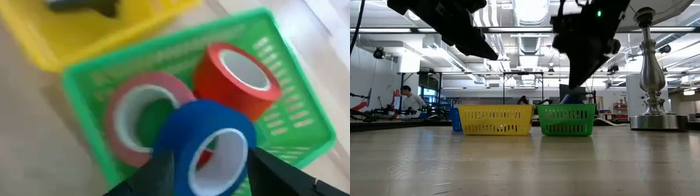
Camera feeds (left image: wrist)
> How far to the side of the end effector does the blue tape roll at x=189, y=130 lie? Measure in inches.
0.5 inches to the left
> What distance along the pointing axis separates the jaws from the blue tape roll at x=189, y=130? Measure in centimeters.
2.4 centimeters
